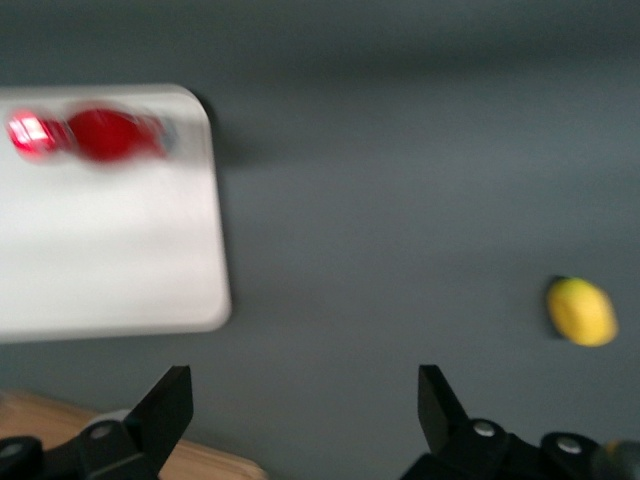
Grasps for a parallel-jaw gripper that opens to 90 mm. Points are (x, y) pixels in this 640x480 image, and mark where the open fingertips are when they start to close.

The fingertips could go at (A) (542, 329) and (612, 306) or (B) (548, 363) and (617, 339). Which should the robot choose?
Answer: A

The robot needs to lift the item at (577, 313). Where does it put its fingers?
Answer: [[544, 320], [607, 298]]

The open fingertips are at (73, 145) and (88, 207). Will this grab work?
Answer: No

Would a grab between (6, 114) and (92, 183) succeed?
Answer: Yes

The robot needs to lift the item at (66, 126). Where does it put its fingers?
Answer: [[71, 101], [80, 170]]

